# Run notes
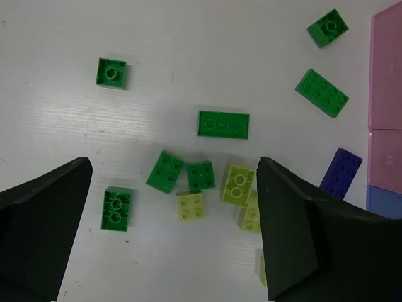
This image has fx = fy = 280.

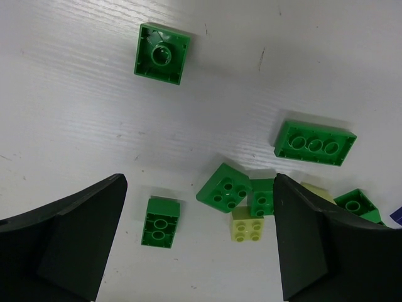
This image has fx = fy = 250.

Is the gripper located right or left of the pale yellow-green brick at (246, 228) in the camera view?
left
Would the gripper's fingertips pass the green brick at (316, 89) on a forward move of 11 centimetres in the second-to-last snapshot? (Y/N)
N.
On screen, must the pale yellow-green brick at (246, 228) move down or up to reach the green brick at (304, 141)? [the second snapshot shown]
up
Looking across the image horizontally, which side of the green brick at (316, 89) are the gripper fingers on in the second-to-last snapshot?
left
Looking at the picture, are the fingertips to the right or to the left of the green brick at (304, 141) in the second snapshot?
left
